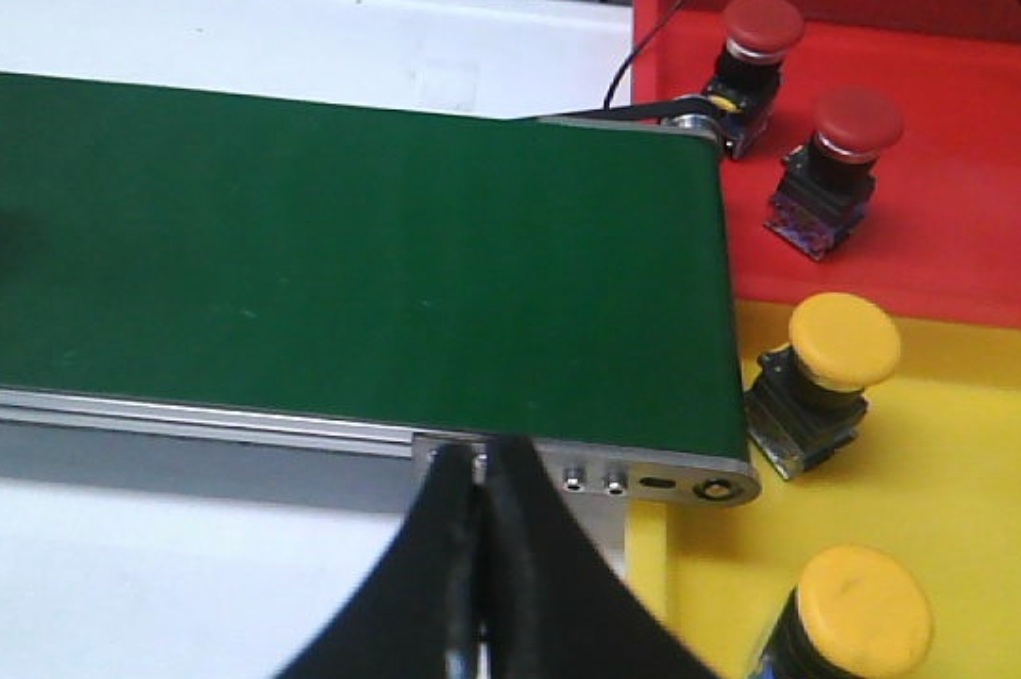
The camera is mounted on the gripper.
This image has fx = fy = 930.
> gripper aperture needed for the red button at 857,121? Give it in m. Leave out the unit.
0.034
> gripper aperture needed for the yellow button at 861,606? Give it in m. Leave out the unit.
0.036
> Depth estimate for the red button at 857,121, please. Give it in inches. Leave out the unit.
15.3
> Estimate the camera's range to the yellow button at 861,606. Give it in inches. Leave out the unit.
10.4
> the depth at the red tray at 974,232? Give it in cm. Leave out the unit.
45.2
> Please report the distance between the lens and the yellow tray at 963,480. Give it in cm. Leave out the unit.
37.0
